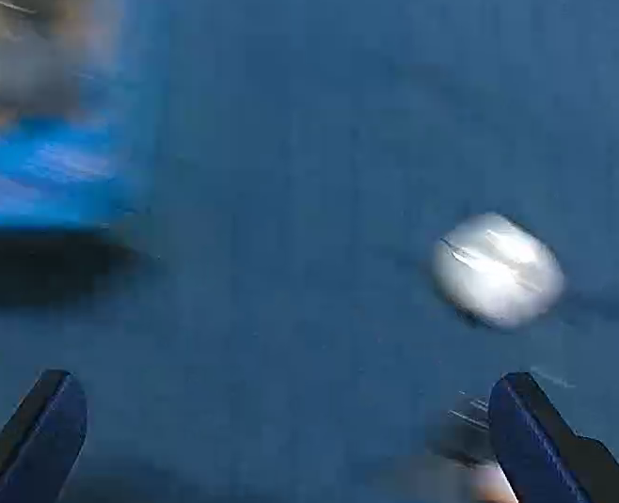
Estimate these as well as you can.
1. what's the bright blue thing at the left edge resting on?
It looks to be on the dark blue surface.
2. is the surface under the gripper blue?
yes, dark blue
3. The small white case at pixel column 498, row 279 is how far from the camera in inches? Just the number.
11.9
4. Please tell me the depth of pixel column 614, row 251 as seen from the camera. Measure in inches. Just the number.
12.9
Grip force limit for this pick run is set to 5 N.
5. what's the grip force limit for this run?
5 N
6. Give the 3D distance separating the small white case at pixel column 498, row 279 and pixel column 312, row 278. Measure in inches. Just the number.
4.0
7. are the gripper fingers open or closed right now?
open
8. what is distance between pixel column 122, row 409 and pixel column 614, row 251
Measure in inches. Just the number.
12.2
